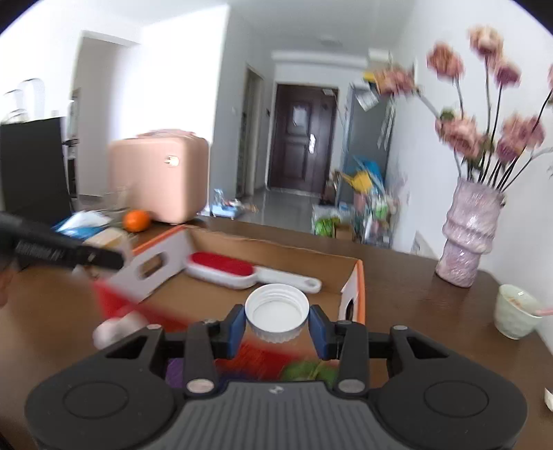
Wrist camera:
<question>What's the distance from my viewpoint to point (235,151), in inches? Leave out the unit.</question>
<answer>133.8</answer>
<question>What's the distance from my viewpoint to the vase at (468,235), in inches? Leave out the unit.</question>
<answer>17.5</answer>
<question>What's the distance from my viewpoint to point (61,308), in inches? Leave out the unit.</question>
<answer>11.6</answer>
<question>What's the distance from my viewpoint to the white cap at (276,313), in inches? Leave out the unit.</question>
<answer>5.5</answer>
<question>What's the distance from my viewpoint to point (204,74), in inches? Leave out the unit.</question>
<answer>92.6</answer>
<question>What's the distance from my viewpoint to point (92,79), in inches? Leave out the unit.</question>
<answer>96.1</answer>
